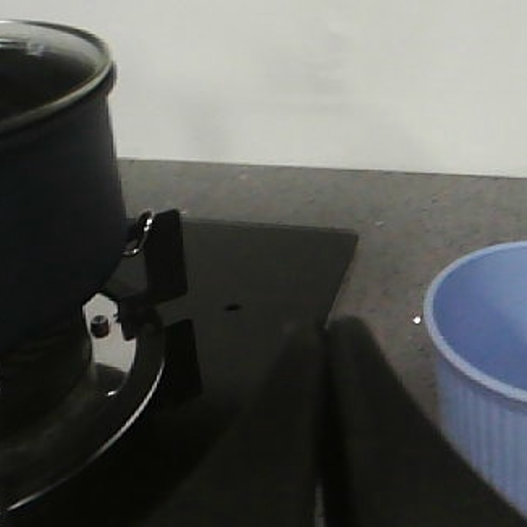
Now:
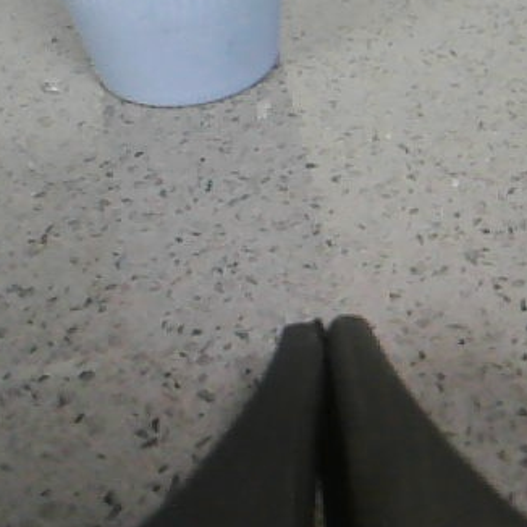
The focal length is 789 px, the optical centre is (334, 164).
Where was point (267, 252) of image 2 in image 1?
out of view
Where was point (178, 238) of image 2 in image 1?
out of view
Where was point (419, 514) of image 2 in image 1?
on the gripper
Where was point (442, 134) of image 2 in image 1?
out of view
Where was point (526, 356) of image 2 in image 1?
out of view
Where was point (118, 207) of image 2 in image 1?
out of view
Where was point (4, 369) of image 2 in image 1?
out of view
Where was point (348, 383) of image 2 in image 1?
on the gripper
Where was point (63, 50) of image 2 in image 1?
out of view
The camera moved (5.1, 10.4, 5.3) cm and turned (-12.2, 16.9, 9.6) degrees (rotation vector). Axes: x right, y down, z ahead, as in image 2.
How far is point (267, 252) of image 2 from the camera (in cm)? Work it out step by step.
Match in image 1: out of view, so can't triangulate
Depth ≈ 17.9 cm
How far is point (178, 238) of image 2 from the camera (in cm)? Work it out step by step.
Match in image 1: out of view, so can't triangulate
Depth ≈ 18.4 cm
